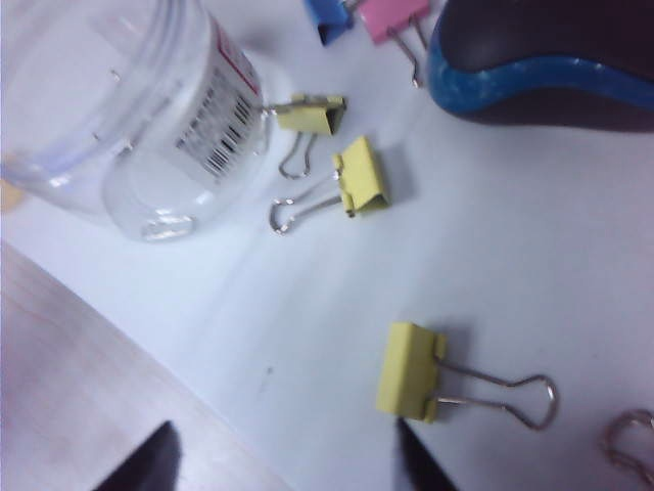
1. sideways offset the box at pixel column 124, row 102 vs gripper
Left: 6.0 centimetres.
2. What's the range from the camera to the box at pixel column 124, row 102?
15.0 centimetres.
3. Check the wrist cam and decide if the hand goes up or down to aim at the box at pixel column 124, row 102.
Up.
